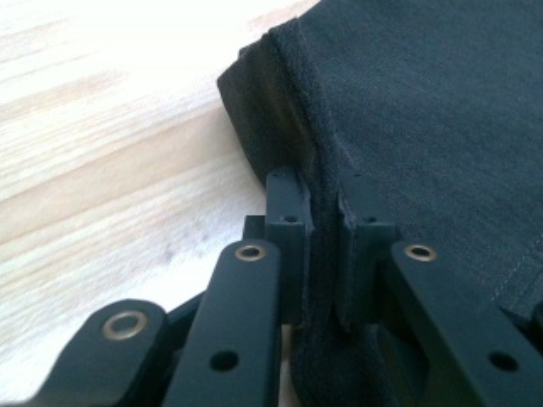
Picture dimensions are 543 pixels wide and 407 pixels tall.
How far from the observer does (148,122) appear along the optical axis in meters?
0.129

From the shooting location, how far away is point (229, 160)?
12.4 centimetres

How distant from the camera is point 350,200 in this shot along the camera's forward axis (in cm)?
8.7

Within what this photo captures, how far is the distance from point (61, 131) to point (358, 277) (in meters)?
0.108

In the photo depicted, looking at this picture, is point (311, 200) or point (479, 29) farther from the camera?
point (479, 29)

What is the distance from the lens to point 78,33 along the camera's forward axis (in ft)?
0.479

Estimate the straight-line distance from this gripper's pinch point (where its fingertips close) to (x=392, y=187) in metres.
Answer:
0.023

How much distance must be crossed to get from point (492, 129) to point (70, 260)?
0.468 feet

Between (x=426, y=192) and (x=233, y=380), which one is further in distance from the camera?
(x=426, y=192)

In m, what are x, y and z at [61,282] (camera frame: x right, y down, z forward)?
(-0.058, 0.022, 0.105)

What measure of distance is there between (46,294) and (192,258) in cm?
4.0

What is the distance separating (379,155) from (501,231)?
0.140 feet

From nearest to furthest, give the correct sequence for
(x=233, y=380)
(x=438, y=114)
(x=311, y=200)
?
(x=233, y=380), (x=311, y=200), (x=438, y=114)

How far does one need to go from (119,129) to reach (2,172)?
3.7 centimetres

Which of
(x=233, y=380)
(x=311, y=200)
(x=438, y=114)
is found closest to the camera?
(x=233, y=380)

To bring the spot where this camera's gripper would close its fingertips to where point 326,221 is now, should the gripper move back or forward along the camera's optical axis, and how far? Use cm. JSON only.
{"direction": "back", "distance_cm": 2.3}

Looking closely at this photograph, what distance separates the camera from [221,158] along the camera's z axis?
0.124 meters

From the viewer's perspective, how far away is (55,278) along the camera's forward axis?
10.5cm

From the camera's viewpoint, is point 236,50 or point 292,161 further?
point 236,50

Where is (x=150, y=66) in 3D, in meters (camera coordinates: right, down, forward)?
(-0.045, -0.051, 0.140)

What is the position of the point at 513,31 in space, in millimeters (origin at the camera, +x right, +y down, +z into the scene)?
(105, -75, 153)

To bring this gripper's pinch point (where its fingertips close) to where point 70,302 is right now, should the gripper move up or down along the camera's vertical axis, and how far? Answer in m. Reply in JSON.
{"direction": "down", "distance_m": 0.025}

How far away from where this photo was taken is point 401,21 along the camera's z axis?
0.150 metres

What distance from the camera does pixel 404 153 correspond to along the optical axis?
117 mm

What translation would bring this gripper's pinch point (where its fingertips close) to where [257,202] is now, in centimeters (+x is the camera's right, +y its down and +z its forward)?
(-2.0, -0.2, 0.5)

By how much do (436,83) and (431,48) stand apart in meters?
0.020

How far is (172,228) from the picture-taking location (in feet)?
0.371
